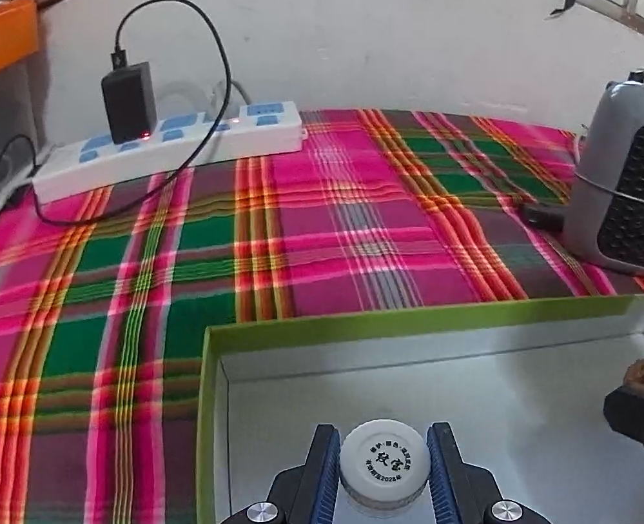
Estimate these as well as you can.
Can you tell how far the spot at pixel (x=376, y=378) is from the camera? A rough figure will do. About 16 centimeters.
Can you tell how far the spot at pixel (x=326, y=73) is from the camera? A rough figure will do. About 45 centimeters.
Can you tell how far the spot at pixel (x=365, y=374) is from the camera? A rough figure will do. About 16 centimeters.
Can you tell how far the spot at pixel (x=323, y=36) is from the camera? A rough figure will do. About 42 centimeters.
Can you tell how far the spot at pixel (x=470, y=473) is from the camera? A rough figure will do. About 8 centimeters.
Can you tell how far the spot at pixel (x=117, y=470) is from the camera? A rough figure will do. About 13 centimeters.
